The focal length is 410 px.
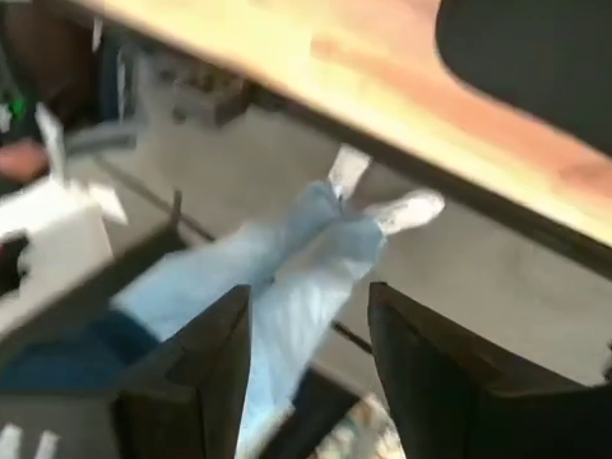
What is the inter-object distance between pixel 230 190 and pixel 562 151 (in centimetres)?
153.3

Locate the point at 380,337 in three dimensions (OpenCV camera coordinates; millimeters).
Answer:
(17, 25, 97)

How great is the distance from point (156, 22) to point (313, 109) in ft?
0.575

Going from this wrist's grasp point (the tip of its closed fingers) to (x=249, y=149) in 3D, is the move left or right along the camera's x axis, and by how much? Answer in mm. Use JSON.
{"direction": "left", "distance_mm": 212}

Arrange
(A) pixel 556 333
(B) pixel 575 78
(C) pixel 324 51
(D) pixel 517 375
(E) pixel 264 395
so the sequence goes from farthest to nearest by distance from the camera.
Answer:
(A) pixel 556 333 > (E) pixel 264 395 > (C) pixel 324 51 > (B) pixel 575 78 > (D) pixel 517 375

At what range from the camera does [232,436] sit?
80 millimetres

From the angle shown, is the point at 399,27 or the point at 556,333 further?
the point at 556,333

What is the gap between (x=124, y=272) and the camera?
2055 millimetres

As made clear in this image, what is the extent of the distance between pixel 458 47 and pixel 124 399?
252mm

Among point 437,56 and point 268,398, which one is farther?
point 268,398

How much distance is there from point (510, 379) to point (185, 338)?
52mm

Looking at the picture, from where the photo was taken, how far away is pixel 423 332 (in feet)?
0.258

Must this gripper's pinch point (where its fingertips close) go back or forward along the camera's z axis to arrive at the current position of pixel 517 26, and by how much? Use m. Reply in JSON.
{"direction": "forward", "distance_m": 0.104}

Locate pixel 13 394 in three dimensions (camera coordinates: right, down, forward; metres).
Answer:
(-0.025, 0.014, 0.033)

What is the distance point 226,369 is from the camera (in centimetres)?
7.1

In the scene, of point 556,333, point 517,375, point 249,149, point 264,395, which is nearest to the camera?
point 517,375

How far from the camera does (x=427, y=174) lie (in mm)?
295

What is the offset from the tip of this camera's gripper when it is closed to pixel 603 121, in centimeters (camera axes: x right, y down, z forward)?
(14.6, -7.3, 10.8)

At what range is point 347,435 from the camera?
1032mm

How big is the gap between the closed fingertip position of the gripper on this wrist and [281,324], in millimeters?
594

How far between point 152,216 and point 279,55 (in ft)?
7.001

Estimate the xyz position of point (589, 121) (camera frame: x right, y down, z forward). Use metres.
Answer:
(0.144, -0.055, 0.221)

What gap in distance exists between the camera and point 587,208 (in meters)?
0.249

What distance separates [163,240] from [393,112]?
2.152 metres

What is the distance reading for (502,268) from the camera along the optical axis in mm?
1233

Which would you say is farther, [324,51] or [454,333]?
[324,51]

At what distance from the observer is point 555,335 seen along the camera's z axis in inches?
49.78
